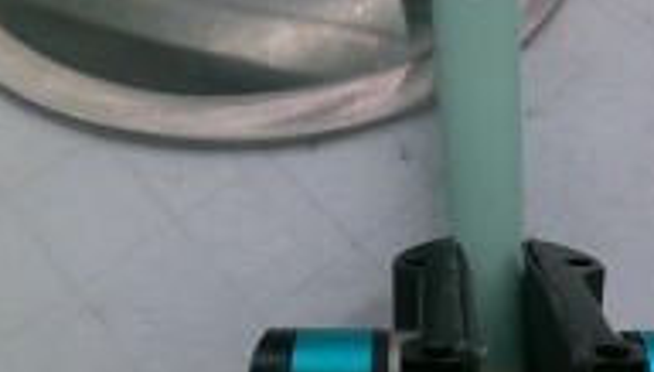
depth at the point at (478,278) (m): 0.094
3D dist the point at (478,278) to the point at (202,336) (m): 0.048
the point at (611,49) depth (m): 0.146
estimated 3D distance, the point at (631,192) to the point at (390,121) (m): 0.046
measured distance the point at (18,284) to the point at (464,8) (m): 0.083
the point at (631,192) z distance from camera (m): 0.128
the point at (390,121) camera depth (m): 0.139
